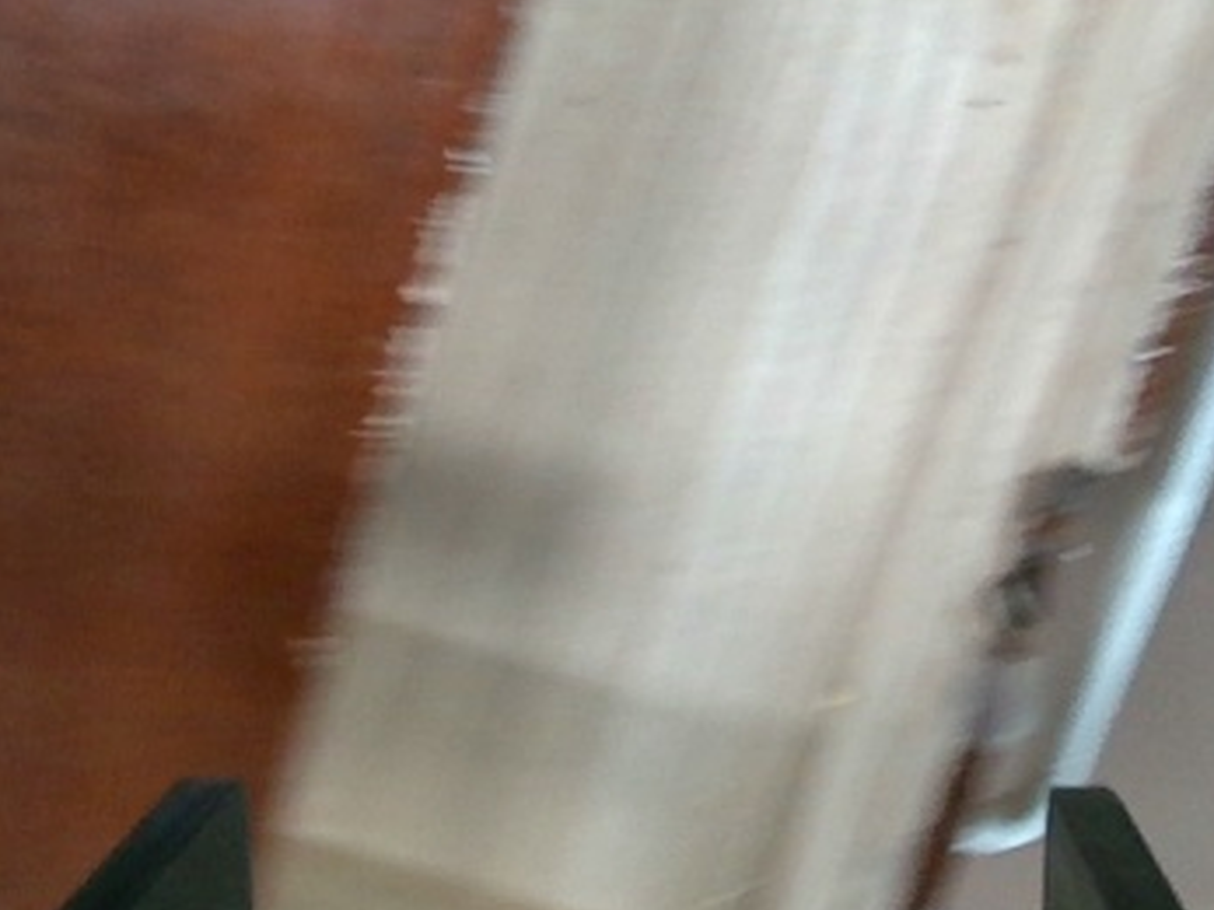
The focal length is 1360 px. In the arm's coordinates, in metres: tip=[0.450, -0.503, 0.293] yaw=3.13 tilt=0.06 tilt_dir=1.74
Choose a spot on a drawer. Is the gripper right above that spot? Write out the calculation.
Drawer: pixel (792, 369)
Going straight down, the gripper lands at: (685, 474)
Offset right in the picture ≈ 0.029 m
Offset up in the picture ≈ 0.027 m
Picture right, in the arm's axes = (cos(yaw), sin(yaw)) = (cos(3.13), sin(3.13)) = (-1.000, 0.012)
Picture up, in the arm's axes = (-sin(yaw), cos(yaw)) = (-0.012, -1.000)
Move = offset right × picture right + offset up × picture up = 0.029 × (-1.000, 0.012) + 0.027 × (-0.012, -1.000) = (-0.029, -0.027) m
Goal = tip + move = (0.450, -0.503) + (-0.029, -0.027) = (0.421, -0.530) m
Distance to move = √((-0.029)² + (-0.027)²) = 0.040 m
Lined up (within 0.02 m)? 0.040 ≥ 0.02, so no
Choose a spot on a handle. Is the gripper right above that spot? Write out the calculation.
Handle: pixel (1177, 505)
Going straight down, the gripper lands at: (685, 474)
Offset right in the picture ≈ 0.117 m
Offset up in the picture ≈ -0.001 m
Picture right, in the arm's axes = (cos(yaw), sin(yaw)) = (cos(3.13), sin(3.13)) = (-1.000, 0.012)
Picture up, in the arm's axes = (-sin(yaw), cos(yaw)) = (-0.012, -1.000)
Move = offset right × picture right + offset up × picture up = 0.117 × (-1.000, 0.012) + (-0.001) × (-0.012, -1.000) = (-0.117, 0.002) m
Goal = tip + move = (0.450, -0.503) + (-0.117, 0.002) = (0.333, -0.501) m
Distance to move = √((-0.117)² + 0.002²) = 0.117 m
Lined up (within 0.02 m)? 0.117 ≥ 0.02, so no
